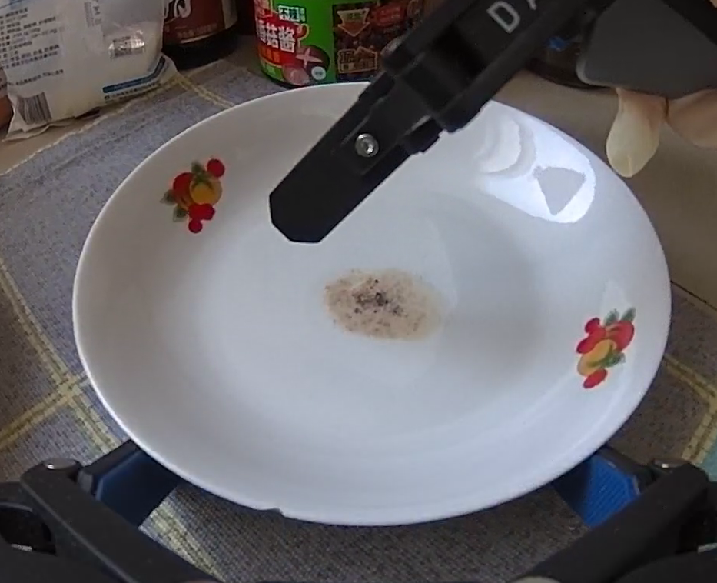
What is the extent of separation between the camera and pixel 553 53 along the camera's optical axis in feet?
0.981

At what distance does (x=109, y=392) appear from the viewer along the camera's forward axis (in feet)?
0.403

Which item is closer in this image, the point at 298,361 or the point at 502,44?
the point at 502,44

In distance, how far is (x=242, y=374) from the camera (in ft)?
0.535

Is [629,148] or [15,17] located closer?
[629,148]

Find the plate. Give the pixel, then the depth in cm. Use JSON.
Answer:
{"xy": [297, 390], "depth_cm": 16.0}

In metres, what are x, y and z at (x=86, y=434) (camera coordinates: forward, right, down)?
(0.155, -0.082, 0.043)

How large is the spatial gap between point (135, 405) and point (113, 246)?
0.059 meters

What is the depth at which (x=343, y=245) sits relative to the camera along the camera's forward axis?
0.201 meters

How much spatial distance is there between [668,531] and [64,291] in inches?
8.00

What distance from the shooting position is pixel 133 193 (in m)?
0.176

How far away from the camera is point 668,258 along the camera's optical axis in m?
0.205

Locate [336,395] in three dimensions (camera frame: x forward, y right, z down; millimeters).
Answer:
(159, -6, 29)

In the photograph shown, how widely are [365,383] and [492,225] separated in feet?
0.251

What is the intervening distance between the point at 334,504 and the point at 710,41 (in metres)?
0.164

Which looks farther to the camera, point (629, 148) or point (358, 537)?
point (629, 148)

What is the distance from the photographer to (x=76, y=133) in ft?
0.906

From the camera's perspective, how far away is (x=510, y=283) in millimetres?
185
